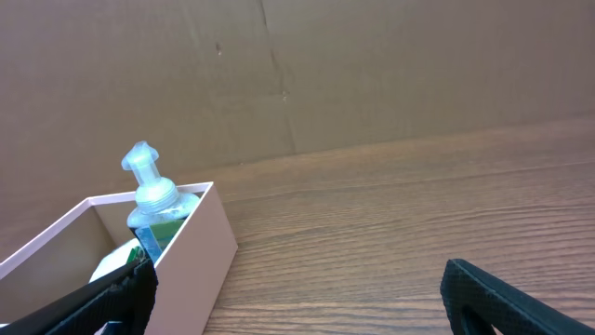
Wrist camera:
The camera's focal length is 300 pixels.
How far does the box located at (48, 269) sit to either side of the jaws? 282 mm left
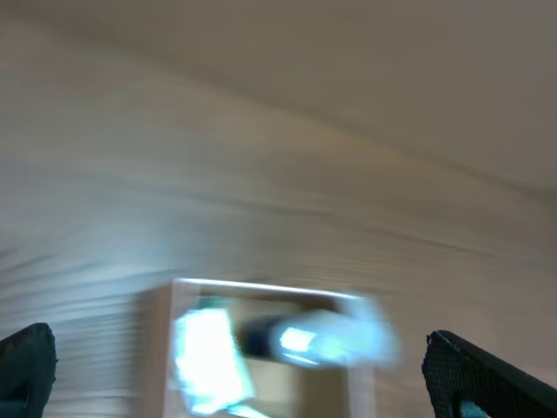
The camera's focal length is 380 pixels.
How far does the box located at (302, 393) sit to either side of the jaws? 67 mm right
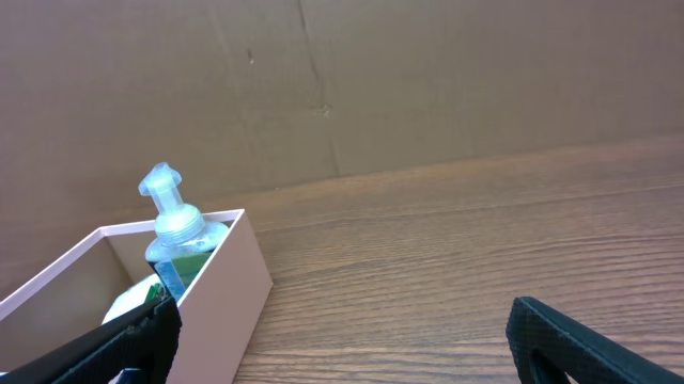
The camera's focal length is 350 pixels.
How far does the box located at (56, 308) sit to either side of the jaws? 282 mm left
